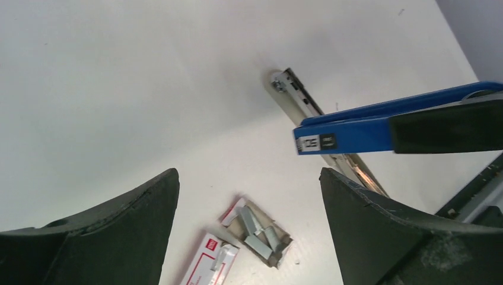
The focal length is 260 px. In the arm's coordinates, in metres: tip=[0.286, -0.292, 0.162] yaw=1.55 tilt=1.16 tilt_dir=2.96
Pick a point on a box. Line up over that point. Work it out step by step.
Box: at (210, 266)
Spot straight below the gripper: (206, 191)
Offset right in the picture ≈ 0.004 m
Offset up in the picture ≈ -0.076 m
Picture right, in the arm's axes = (cos(yaw), sin(yaw)) = (cos(1.55), sin(1.55)) = (0.021, 1.000)
Picture up, in the arm's axes = (-sin(yaw), cos(yaw)) = (-1.000, 0.021)
Move = offset right × picture right + offset up × picture up = 0.004 × (0.021, 1.000) + (-0.076) × (-1.000, 0.021) = (0.076, 0.002) m
Target = tip + move = (0.286, -0.292) + (0.076, 0.002) = (0.362, -0.290) m
Length of the move = √(0.076² + 0.002²) = 0.076 m
Lined up before the move (within 0.02 m)? 0.076 ≥ 0.02, so no
